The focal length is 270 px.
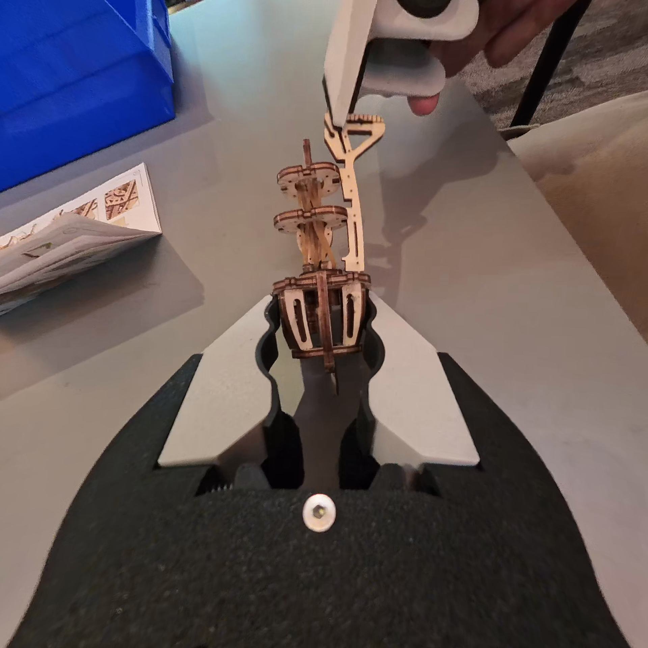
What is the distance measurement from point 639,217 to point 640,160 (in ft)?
0.152

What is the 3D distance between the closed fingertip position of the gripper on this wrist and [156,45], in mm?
279

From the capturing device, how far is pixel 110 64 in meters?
0.217

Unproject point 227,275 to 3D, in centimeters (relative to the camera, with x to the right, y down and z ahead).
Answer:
(-6.9, -3.5, 19.3)

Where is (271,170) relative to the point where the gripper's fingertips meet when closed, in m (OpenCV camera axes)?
(-0.042, -0.109, 0.066)

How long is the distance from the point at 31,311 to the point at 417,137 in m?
0.330

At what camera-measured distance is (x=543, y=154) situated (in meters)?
0.228

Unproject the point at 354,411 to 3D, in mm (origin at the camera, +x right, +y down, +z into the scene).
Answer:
(16, 47, 146)

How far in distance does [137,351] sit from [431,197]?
223 mm

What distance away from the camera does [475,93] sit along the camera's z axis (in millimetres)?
1043

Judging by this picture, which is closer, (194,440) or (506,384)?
(194,440)

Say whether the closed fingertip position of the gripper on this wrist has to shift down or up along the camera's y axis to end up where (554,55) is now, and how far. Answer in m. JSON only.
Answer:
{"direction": "up", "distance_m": 0.376}

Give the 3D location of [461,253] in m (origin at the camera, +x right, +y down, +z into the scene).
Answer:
(0.083, -0.042, 0.163)

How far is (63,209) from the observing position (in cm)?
25.1

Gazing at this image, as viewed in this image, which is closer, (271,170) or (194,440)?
(194,440)

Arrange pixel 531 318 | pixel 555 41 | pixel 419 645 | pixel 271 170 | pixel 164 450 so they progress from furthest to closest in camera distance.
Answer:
pixel 555 41
pixel 271 170
pixel 531 318
pixel 164 450
pixel 419 645

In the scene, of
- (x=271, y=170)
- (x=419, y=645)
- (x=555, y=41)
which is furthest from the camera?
(x=555, y=41)

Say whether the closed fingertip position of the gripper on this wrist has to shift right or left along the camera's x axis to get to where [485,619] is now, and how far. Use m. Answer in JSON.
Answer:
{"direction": "right", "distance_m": 0.023}

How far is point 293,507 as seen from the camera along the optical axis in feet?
0.165

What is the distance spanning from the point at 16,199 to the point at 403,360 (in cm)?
41.1

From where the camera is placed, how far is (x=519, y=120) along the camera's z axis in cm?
48.2

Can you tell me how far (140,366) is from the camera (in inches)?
7.14

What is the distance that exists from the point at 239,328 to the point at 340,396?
0.071 m

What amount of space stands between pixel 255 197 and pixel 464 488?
22.0cm

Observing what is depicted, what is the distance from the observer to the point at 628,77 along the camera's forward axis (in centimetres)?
94.7

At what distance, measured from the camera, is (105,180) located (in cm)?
25.7

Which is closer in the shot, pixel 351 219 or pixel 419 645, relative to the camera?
pixel 419 645
